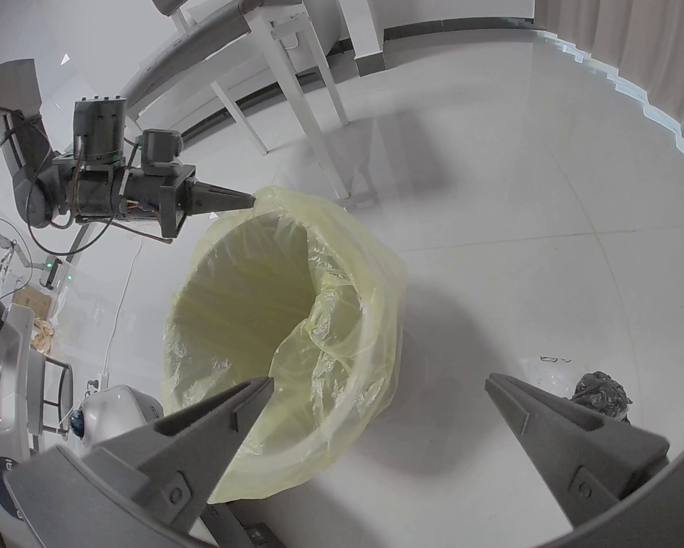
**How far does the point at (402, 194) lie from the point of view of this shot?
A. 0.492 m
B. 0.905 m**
A. 0.492 m

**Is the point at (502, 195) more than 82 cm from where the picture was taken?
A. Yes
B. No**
B. No

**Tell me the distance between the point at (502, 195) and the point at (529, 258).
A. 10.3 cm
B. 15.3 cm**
B. 15.3 cm

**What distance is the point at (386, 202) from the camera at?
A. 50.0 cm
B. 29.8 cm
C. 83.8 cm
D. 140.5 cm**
A. 50.0 cm

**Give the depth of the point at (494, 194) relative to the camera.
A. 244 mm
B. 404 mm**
B. 404 mm

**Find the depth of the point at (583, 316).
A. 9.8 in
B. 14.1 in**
A. 9.8 in

